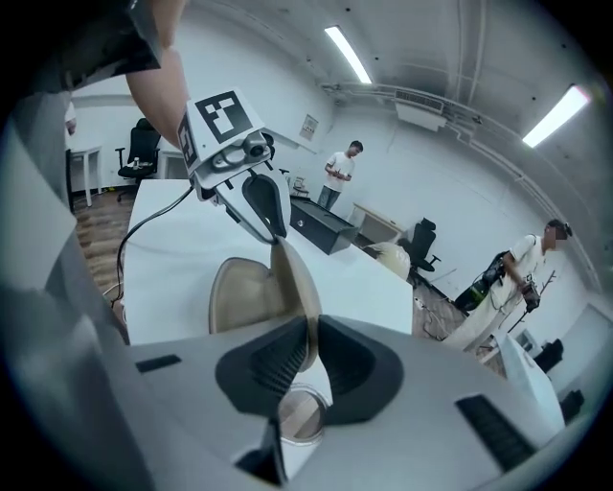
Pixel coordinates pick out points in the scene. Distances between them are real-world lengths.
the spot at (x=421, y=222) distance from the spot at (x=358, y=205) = 1.31 meters
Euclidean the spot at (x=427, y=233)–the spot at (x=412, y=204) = 0.65 meters
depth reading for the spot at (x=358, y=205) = 2.43 meters
